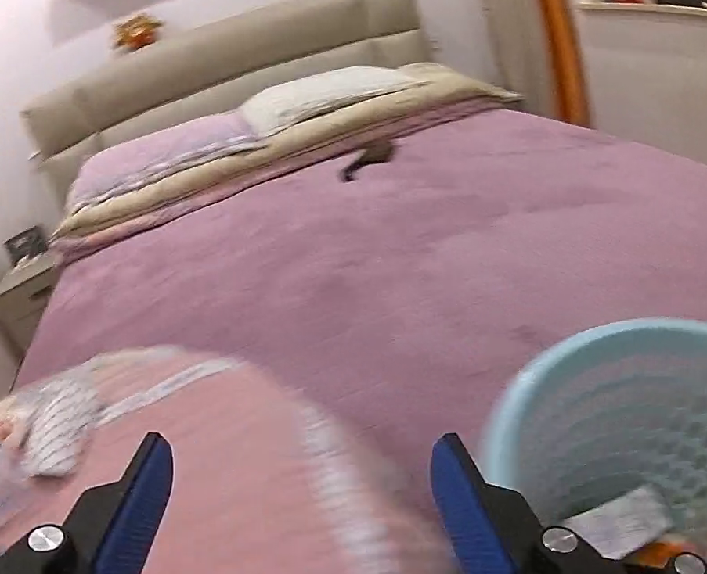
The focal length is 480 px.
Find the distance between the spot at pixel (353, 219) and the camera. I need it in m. 1.09m
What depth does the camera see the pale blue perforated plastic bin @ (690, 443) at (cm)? 34cm
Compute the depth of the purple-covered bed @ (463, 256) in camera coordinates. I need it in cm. 83cm
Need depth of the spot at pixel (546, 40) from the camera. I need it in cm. 192cm
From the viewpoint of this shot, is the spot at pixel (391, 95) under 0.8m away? no
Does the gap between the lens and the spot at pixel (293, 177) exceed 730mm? yes
